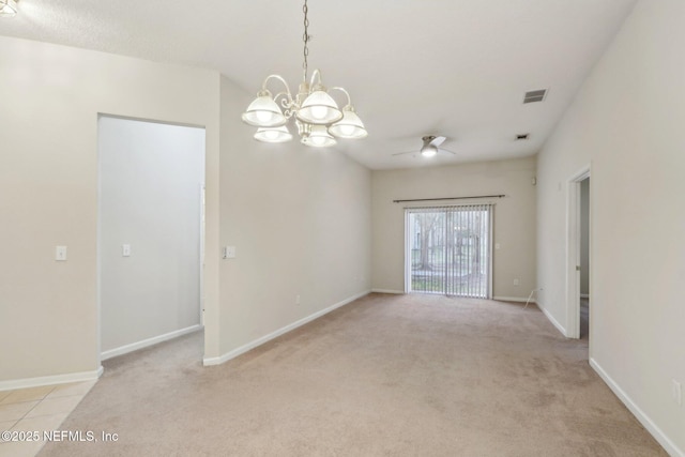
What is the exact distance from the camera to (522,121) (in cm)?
454

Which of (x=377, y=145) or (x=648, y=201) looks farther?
(x=377, y=145)

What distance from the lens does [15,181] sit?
8.86 feet

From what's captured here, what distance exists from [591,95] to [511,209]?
3697 mm

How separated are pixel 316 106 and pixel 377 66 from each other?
175cm

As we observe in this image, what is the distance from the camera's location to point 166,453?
1.91 meters

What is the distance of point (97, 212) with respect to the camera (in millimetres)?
2934

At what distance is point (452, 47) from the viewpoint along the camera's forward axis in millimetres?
2797

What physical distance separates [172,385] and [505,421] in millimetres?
2611

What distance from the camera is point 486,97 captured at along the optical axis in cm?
379

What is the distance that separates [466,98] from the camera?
3.84 metres

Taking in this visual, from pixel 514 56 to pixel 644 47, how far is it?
0.93 metres

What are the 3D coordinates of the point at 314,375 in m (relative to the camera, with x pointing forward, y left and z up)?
(3.02, 0.26, -1.34)

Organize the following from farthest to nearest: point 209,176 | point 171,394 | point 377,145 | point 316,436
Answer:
point 377,145, point 209,176, point 171,394, point 316,436

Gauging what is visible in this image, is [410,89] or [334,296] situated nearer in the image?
[410,89]

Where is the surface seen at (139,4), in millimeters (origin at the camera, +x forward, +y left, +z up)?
(2307, 1420, 1566)

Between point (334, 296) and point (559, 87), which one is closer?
point (559, 87)

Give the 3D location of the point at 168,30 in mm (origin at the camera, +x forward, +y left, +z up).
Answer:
(2600, 1372, 1562)

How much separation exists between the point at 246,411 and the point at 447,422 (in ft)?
4.66

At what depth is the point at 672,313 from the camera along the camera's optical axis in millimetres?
1898

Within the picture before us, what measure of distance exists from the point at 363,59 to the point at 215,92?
4.84 feet

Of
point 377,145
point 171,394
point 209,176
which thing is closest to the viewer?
point 171,394

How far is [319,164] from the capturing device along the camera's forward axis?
5289mm
